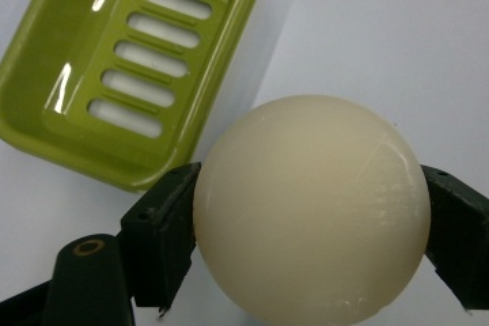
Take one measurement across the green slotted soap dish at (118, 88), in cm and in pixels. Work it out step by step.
Physical size ≈ 9.1 cm
Edge pixels: (19, 27), (209, 104)
Size in pixels = sqrt((209 - 19)^2 + (104 - 27)^2) = 205 px
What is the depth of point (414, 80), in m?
0.17
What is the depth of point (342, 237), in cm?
7.5
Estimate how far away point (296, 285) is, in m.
0.08
